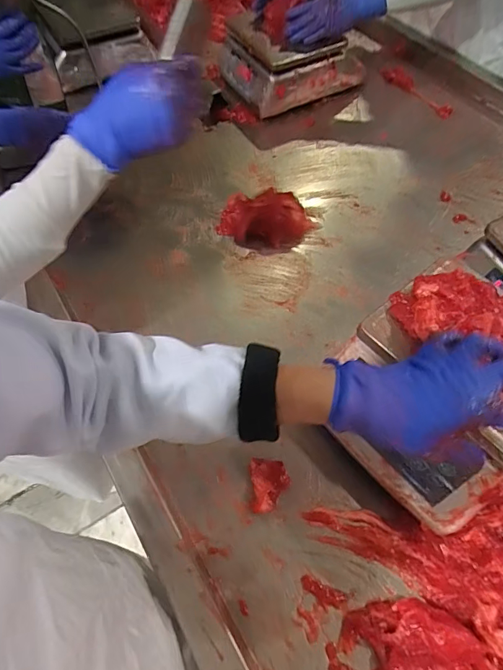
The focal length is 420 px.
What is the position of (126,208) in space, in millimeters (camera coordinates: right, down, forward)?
(-230, -232, 770)

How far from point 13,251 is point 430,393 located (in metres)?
0.40

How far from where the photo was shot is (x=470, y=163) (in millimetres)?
822

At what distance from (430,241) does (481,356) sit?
44.3 cm

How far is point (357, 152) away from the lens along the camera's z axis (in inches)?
33.03

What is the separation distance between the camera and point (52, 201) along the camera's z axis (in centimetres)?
41.7

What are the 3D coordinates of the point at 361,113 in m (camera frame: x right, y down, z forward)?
(0.233, -0.471, 0.889)

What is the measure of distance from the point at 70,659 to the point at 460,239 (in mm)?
761

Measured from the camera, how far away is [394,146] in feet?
2.82

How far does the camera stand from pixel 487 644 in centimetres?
42.3

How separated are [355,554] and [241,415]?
269mm

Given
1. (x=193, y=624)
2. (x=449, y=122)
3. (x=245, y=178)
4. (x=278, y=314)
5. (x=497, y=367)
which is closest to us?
(x=497, y=367)

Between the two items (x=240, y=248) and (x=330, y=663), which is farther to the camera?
(x=240, y=248)

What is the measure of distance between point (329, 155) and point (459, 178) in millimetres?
253

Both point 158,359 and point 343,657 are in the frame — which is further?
point 343,657

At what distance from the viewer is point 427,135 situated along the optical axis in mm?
864

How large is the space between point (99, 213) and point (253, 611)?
2.157ft

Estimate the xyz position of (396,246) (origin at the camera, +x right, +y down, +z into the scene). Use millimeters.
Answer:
(249, -153, 722)

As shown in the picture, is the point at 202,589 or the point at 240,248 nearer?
the point at 202,589

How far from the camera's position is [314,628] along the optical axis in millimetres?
442

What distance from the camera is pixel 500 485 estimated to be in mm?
416

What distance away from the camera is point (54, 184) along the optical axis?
1.341ft

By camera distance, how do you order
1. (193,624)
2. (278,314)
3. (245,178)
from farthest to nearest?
(245,178)
(278,314)
(193,624)
